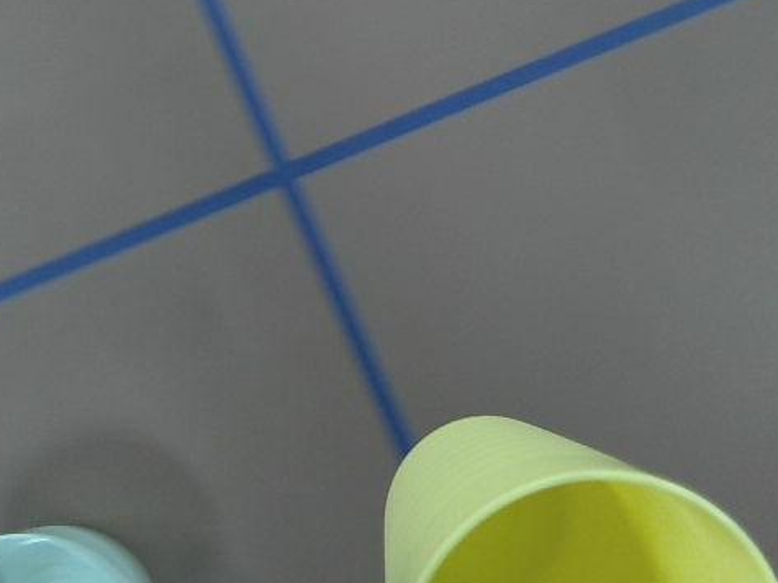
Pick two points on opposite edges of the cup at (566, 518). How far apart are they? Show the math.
Actual span ≈ 8.9 cm
Opposite edges: (385, 518), (729, 518)
Apparent span = 729 - 385 = 344 px
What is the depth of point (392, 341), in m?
0.393
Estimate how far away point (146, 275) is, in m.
0.400
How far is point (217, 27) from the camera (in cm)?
40.3
